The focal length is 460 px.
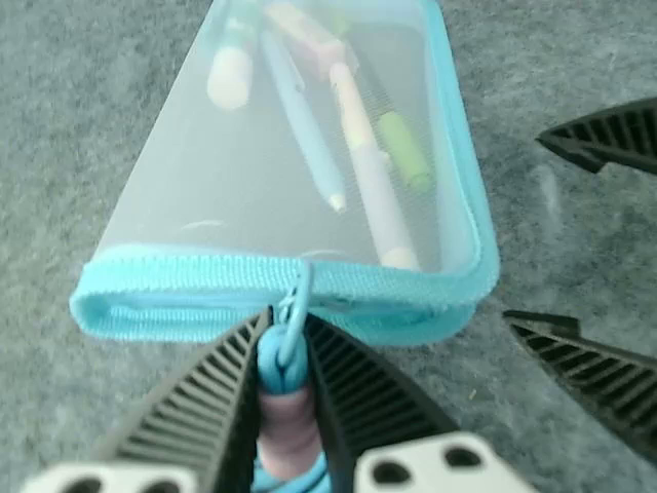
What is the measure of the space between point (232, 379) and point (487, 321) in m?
0.119

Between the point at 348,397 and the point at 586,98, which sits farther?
the point at 586,98

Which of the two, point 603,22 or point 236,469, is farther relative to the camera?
point 603,22

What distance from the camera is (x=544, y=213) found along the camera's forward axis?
194mm

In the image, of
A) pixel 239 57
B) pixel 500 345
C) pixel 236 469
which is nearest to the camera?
pixel 236 469

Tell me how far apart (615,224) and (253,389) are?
16.3cm

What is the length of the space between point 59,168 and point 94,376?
0.112 m

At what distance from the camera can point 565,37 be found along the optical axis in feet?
0.717

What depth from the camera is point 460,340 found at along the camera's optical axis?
18.3cm

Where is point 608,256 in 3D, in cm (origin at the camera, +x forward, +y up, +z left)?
(18.5, -0.2, -11.2)

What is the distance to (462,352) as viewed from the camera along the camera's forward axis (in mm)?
182

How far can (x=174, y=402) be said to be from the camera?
0.299ft

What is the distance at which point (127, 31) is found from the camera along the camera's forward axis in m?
0.274

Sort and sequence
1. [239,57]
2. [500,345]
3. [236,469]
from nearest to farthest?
[236,469] < [500,345] < [239,57]

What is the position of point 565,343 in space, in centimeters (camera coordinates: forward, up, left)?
(13.6, -2.7, -7.0)

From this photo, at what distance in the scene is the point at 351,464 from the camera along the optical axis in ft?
0.249

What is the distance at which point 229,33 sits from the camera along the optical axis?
26.1 cm

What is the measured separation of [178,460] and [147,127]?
0.206m

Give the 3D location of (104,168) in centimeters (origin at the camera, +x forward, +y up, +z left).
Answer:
(23.8, 4.2, 11.4)

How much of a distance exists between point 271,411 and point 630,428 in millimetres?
85

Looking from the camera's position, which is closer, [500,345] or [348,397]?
[348,397]

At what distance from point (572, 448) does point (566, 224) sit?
8.6cm

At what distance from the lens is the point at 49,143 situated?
0.819 feet
